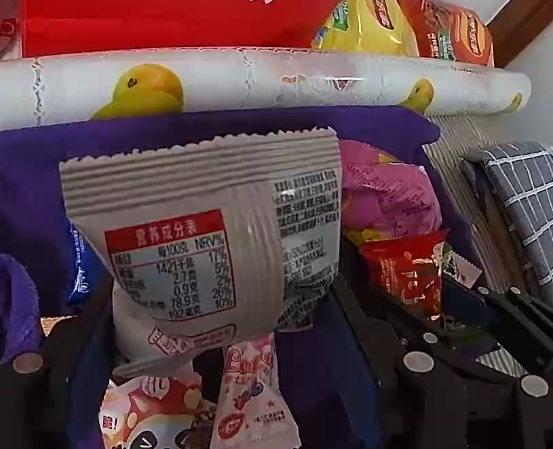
**Checking: how far is the grey packet at pixel (201, 239) from my camera right now?**
80mm

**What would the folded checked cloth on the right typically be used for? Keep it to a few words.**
wiping or drying things

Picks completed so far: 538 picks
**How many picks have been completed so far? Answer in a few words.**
538 picks

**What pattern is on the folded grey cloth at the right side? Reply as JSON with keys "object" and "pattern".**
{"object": "folded grey cloth", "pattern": "white grid lines"}

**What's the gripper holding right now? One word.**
packet

**Please tell me the depth of the pink bag at pixel (391, 193) as seen from the camera.**
252mm

